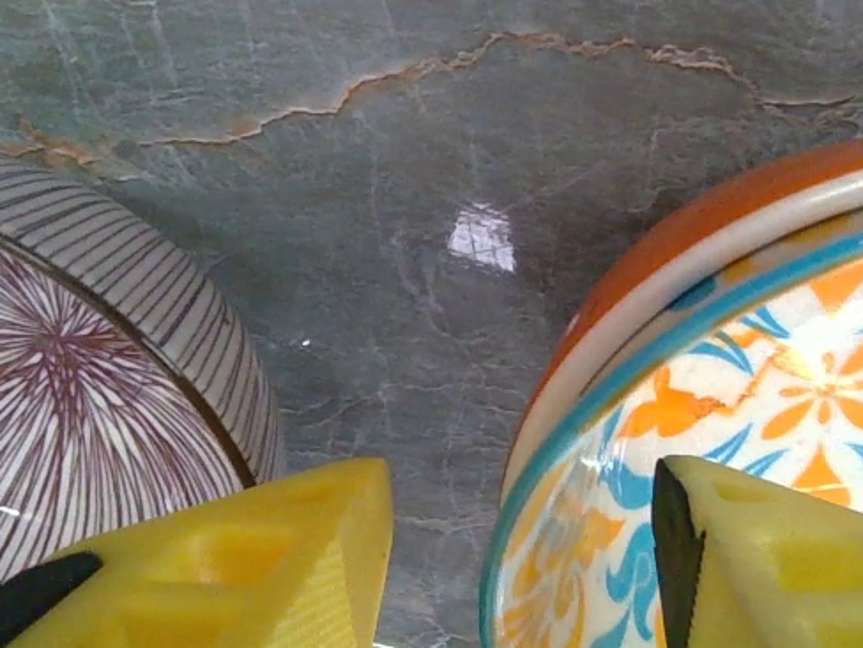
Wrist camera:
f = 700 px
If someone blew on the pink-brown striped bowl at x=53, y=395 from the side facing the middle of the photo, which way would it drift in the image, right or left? Left
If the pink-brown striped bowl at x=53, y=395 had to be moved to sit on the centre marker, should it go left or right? Right
